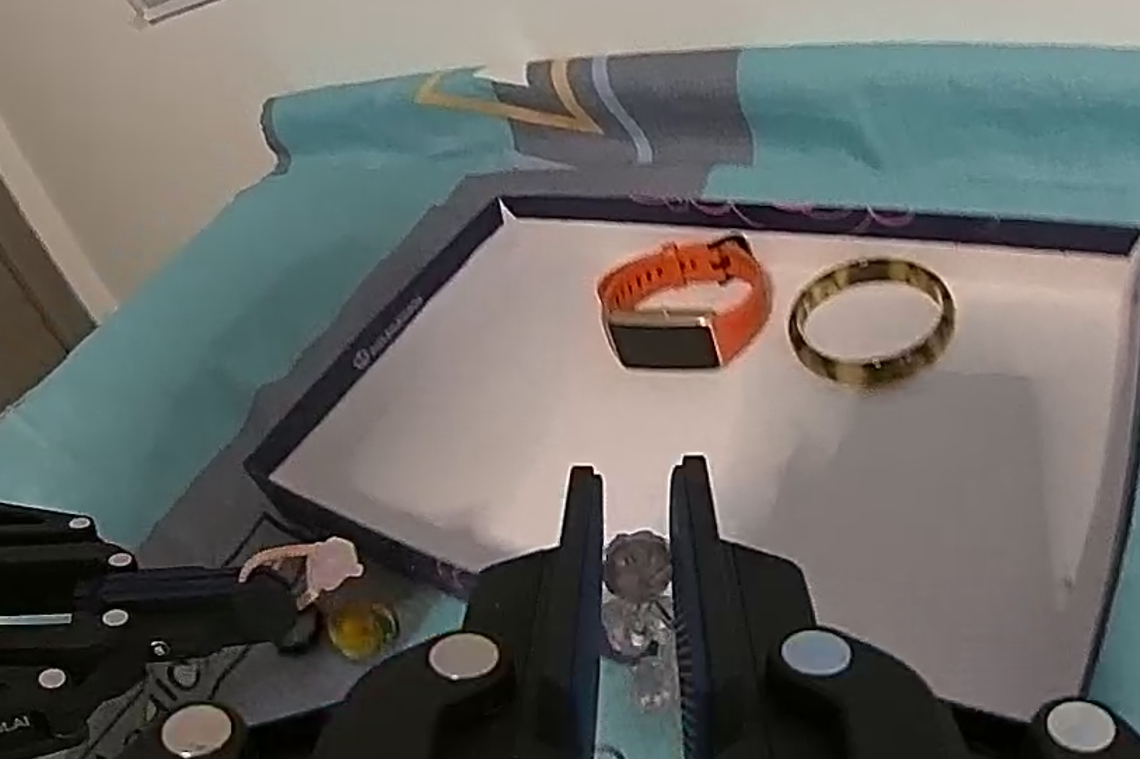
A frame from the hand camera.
[request] Is the width of the orange-strapped watch above 3 cm?
a: No b: Yes
[reply] b
